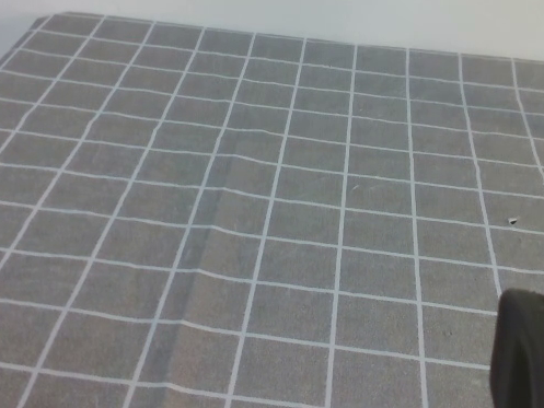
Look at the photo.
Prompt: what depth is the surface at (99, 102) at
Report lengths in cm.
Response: 54.2 cm

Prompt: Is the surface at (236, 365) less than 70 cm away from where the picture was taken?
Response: yes

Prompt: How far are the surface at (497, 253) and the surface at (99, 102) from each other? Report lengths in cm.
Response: 32.7 cm

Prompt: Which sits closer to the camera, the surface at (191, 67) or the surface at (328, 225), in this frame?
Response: the surface at (328, 225)

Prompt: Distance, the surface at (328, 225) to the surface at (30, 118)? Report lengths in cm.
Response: 24.8 cm

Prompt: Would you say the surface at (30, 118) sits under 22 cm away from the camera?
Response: no

